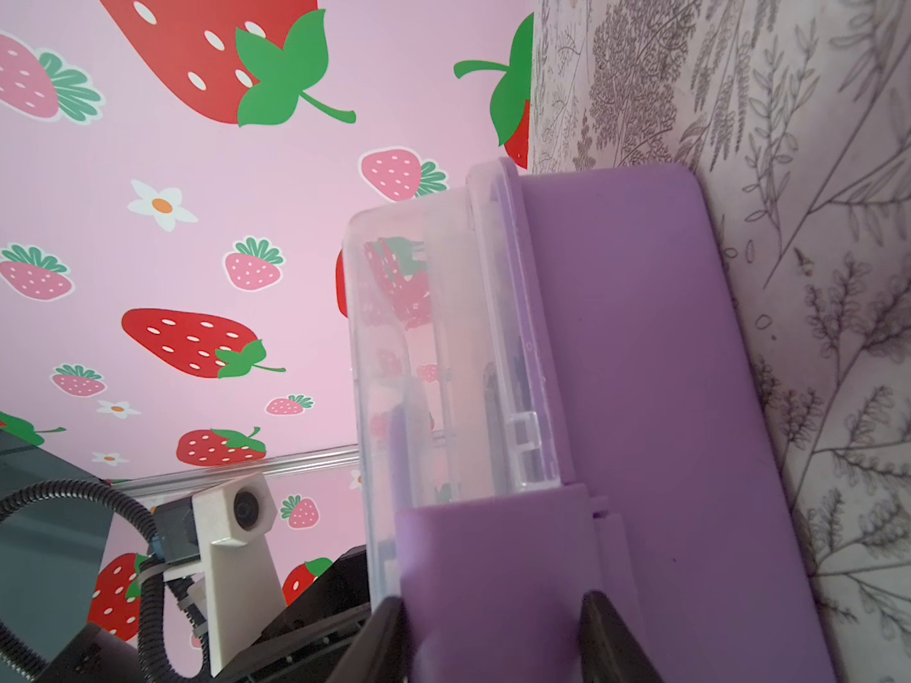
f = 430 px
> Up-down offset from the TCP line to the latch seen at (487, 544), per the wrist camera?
up by 1.6 cm
